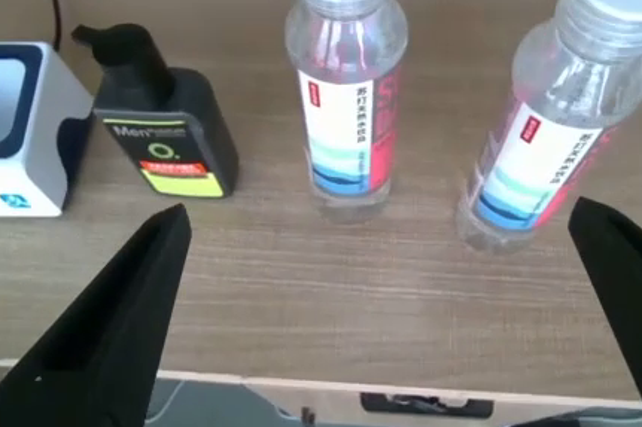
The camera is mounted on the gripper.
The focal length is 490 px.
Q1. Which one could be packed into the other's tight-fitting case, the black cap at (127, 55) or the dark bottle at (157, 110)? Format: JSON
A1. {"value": "the black cap"}

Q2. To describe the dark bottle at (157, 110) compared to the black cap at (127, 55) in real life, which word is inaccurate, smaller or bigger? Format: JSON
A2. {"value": "smaller"}

